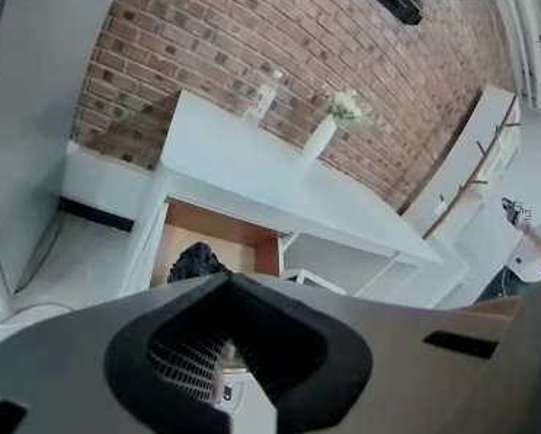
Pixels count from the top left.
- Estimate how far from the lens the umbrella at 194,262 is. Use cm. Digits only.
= 28
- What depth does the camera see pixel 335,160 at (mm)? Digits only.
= 1125
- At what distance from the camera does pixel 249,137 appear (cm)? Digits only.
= 63
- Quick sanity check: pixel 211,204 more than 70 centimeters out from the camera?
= nope
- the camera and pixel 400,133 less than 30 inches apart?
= nope
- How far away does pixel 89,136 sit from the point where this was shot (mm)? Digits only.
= 622
